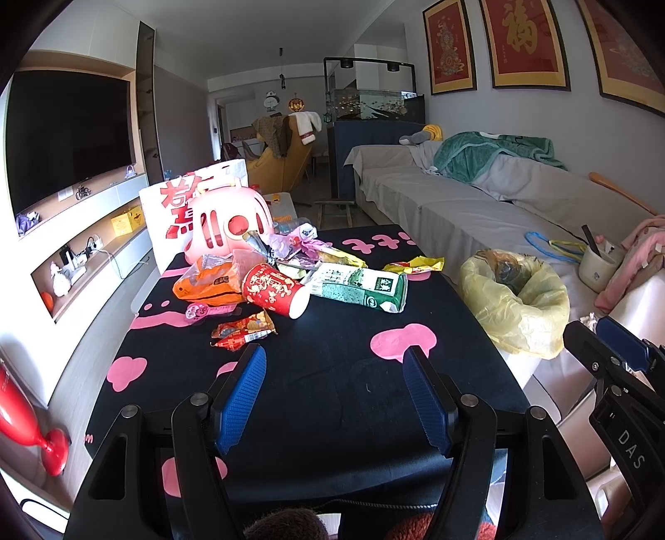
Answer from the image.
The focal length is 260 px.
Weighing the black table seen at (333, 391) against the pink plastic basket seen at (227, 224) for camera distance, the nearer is the black table.
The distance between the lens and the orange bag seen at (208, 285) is 15.0in.
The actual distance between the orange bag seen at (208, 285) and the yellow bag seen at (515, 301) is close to 19.4in.
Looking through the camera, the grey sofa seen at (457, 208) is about 41.0in away.
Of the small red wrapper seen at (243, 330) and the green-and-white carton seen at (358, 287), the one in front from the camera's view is the small red wrapper.
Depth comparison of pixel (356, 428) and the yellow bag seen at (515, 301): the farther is the yellow bag seen at (515, 301).
